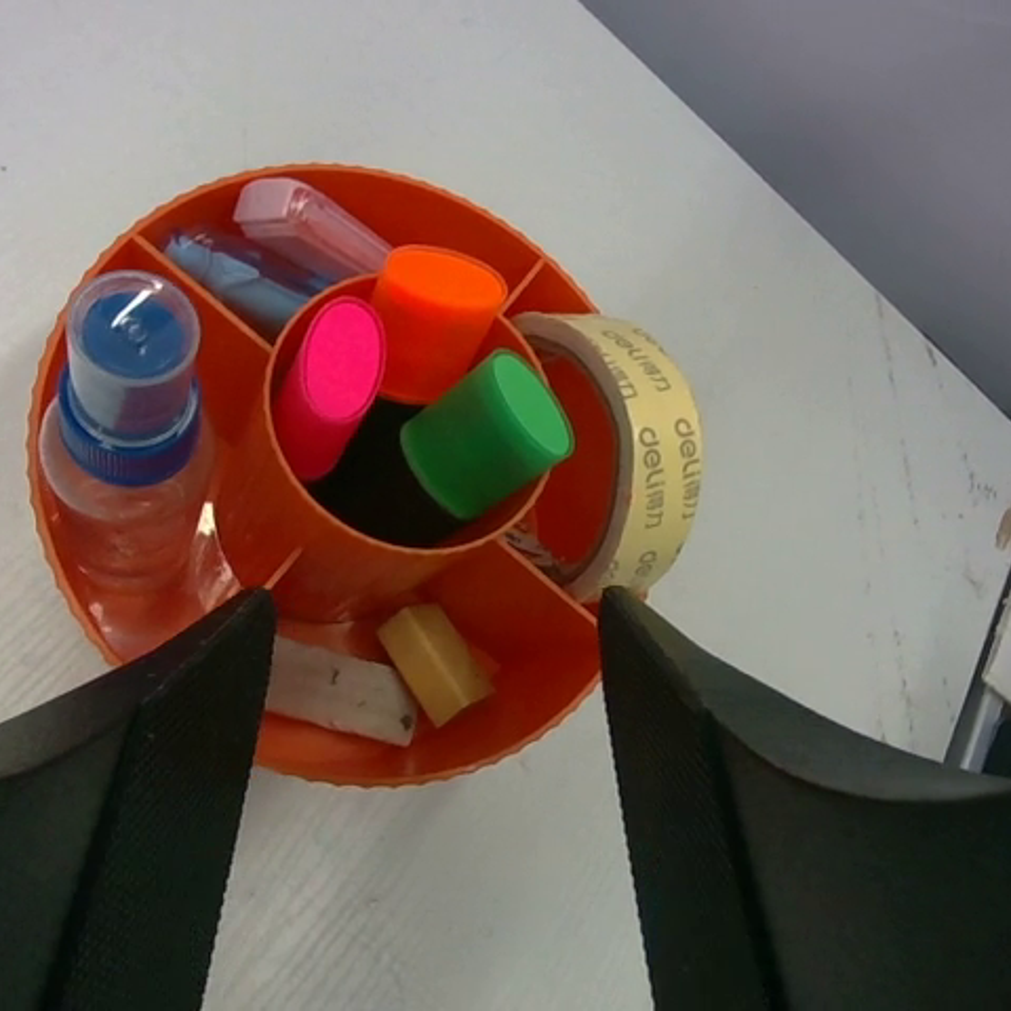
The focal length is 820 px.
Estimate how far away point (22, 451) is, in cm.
24.8
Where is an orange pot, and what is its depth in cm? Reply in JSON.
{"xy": [426, 759], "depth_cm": 20.3}
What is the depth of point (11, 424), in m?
0.249
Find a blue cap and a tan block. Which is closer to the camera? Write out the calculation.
Blue cap: at (127, 422), depth ≈ 12.2 cm
Tan block: at (437, 660), depth ≈ 22.3 cm
Comparison: 12.2 < 22.3
Closer to the camera: blue cap
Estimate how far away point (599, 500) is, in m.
0.207
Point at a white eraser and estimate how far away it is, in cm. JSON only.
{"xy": [340, 689], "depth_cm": 22.6}
